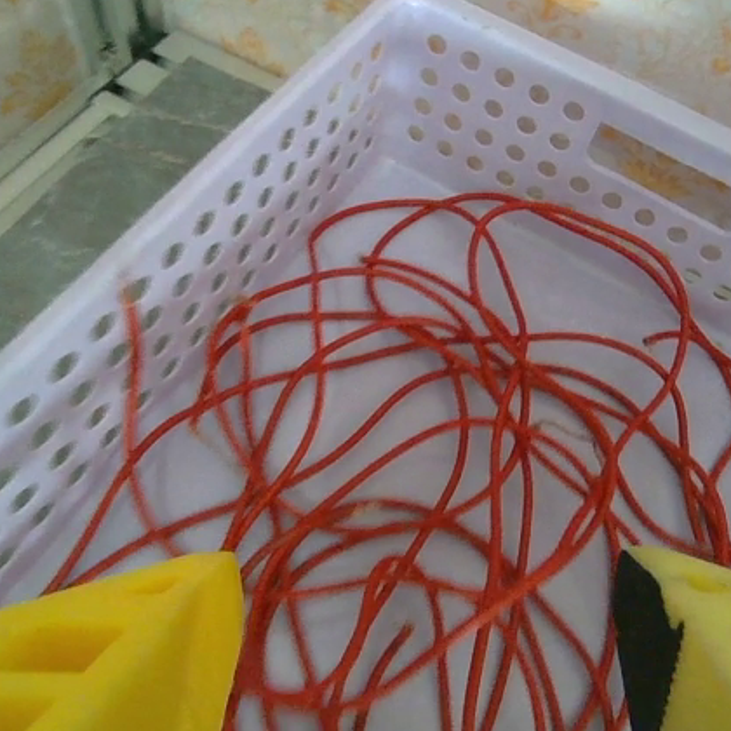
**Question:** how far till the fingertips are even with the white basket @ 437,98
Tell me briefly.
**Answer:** 22.8 cm from the fingertips.

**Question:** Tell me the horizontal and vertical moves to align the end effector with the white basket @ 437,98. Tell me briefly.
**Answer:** Roughly 0.6 cm right and 3.7 cm up.

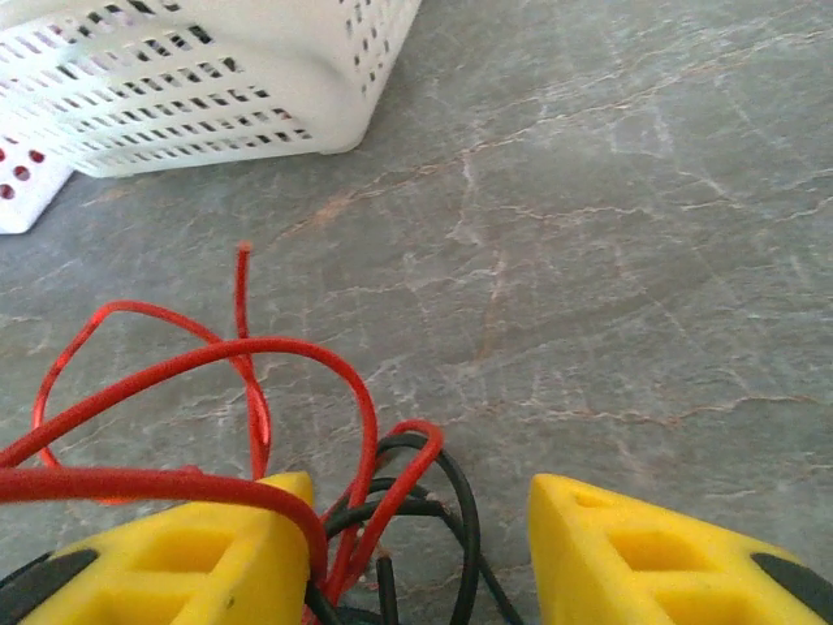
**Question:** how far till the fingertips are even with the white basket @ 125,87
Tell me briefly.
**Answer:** 14.8 cm from the fingertips.

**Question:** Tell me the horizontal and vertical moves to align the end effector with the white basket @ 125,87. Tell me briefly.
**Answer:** Roughly 11.7 cm left and 6.4 cm up.

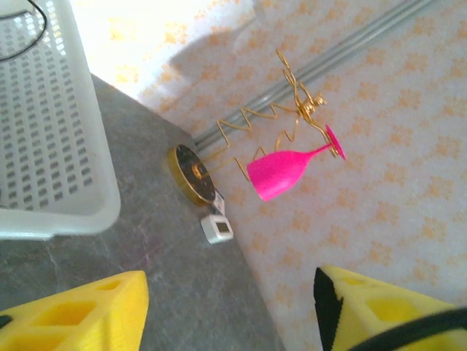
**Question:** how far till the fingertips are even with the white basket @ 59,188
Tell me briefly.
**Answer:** 13.8 cm from the fingertips.

